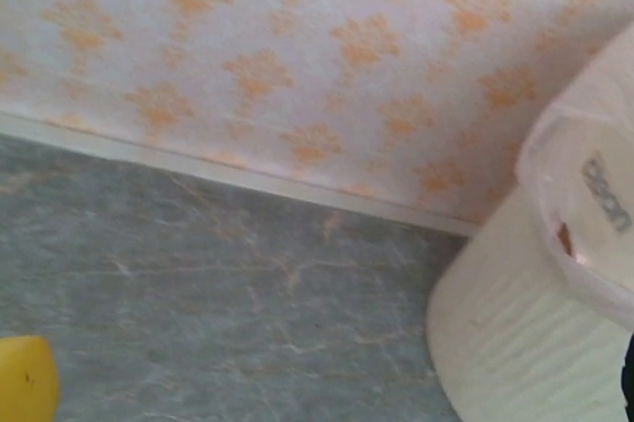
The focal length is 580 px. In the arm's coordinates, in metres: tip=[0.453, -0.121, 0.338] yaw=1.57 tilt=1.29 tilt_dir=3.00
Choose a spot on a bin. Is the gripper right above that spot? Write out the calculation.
Bin: at (527, 385)
Going straight down, the gripper lands: below the picture
Offset right in the picture ≈ 0.249 m
Offset up in the picture ≈ 0.130 m
Picture right, in the arm's axes = (cos(yaw), sin(yaw)) = (cos(1.57), sin(1.57)) = (0.001, 1.000)
Picture up, in the arm's axes = (-sin(yaw), cos(yaw)) = (-1.000, 0.001)
Move = offset right · picture right + offset up · picture up = 0.249 · (0.001, 1.000) + 0.130 · (-1.000, 0.001) = (-0.130, 0.249) m
New position = tip + move = (0.453, -0.121) + (-0.130, 0.249) = (0.323, 0.128) m
Distance to move = √((-0.130)² + 0.249²) = 0.281 m
Lined up (within 0.02 m)? 0.281 ≥ 0.02, so no
